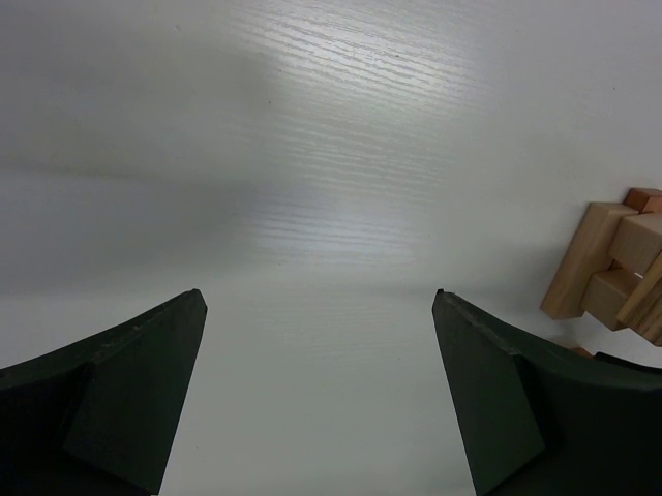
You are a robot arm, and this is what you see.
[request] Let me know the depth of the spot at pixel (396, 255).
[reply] 24.1 cm
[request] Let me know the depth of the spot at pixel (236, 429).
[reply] 27.4 cm
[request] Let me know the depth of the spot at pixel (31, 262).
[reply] 18.0 cm
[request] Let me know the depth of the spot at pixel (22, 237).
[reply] 17.4 cm
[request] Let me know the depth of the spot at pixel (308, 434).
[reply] 30.0 cm
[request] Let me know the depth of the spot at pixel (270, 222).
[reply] 20.6 cm
